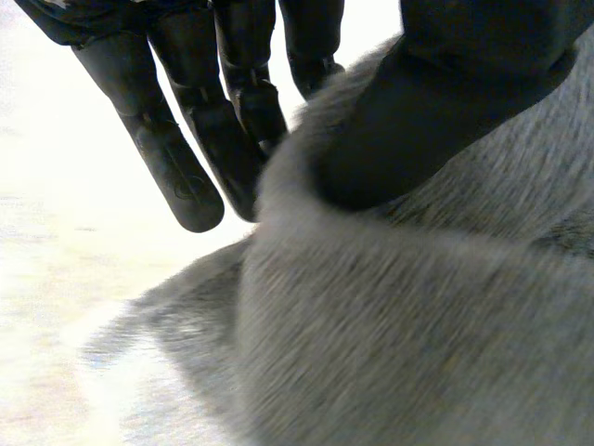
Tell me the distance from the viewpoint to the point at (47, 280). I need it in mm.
The depth is 525 mm.

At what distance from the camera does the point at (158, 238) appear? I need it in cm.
The depth is 54.0 cm.

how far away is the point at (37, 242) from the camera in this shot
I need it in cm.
55.0 cm from the camera.

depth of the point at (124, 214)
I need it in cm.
The depth is 55.9 cm.

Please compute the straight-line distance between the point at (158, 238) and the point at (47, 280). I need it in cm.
About 16.9 cm.

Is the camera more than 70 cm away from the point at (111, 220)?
No.

